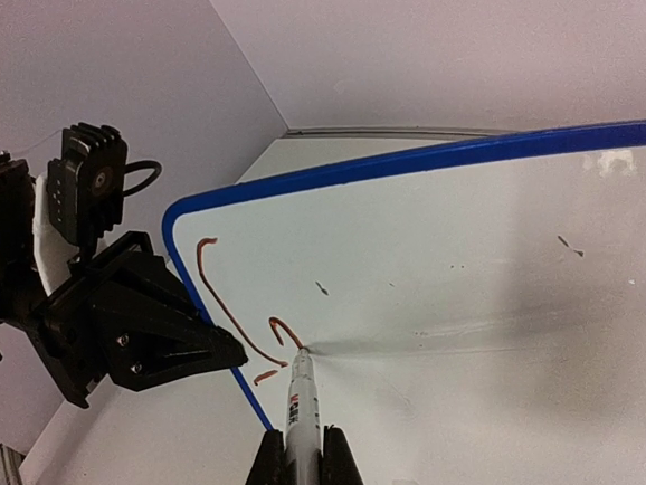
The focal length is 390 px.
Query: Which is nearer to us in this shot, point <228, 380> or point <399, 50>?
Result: Point <228, 380> is nearer the lens.
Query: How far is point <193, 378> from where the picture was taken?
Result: Around 37.8 centimetres.
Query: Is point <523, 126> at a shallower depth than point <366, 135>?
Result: Yes
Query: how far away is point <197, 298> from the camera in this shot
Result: It's about 17.4 centimetres away.
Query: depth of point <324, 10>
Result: Approximately 45.7 centimetres.
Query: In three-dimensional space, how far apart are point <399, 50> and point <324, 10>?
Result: Around 11.6 centimetres.
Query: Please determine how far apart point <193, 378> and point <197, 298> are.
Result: Roughly 24.8 centimetres.
